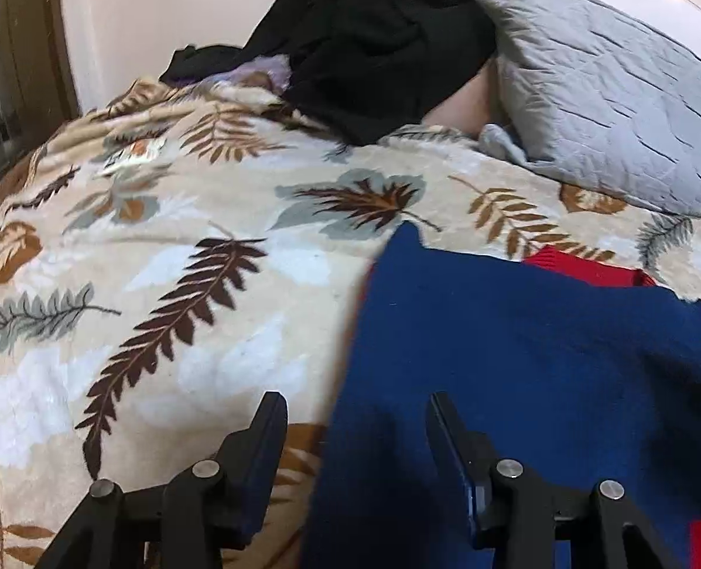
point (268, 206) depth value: 0.320 m
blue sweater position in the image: (530, 363)
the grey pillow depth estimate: 0.338 m
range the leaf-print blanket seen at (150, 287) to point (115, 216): 0.135 m
